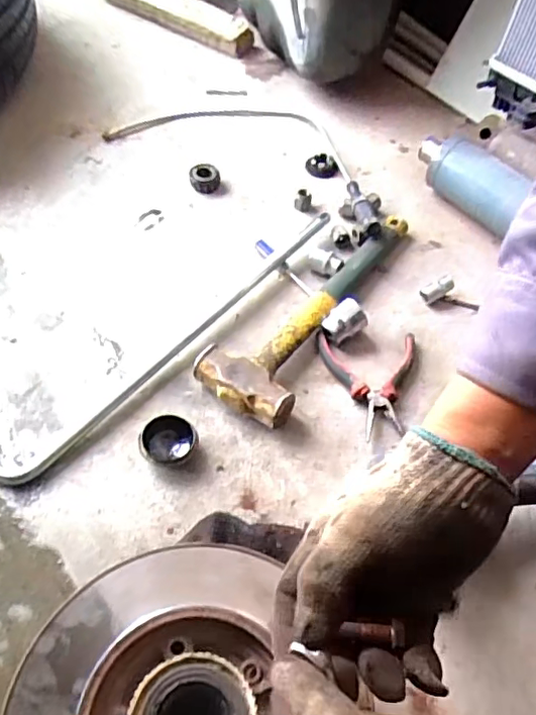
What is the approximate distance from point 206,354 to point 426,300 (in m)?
0.286

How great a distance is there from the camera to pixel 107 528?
52.8cm

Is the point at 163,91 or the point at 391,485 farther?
the point at 163,91

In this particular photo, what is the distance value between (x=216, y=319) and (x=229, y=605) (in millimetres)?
365

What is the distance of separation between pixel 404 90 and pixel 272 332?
1.763 feet

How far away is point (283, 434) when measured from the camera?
1.957 ft

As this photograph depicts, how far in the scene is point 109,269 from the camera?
737mm

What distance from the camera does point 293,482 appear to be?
56.5 cm

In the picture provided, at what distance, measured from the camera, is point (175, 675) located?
1.181 ft

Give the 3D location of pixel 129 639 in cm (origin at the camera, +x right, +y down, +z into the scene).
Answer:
(-9.9, 20.2, 38.4)

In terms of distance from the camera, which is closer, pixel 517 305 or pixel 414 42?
pixel 517 305

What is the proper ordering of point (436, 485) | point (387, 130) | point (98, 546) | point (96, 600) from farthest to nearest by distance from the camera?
1. point (387, 130)
2. point (98, 546)
3. point (96, 600)
4. point (436, 485)

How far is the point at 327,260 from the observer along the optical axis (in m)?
0.718

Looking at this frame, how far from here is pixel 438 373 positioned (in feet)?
2.131

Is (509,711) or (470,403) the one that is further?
(509,711)

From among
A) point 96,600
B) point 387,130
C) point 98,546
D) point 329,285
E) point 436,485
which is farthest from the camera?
point 387,130

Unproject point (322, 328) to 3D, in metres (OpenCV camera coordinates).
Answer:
(0.063, -0.030, 0.659)

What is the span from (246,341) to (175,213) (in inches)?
9.39

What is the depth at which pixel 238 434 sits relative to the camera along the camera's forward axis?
595mm

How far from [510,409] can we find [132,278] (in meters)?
0.553

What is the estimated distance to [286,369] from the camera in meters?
0.639

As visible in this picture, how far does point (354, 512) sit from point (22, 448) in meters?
0.423

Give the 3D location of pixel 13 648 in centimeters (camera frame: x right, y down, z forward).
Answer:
(-21.7, 24.9, 45.9)
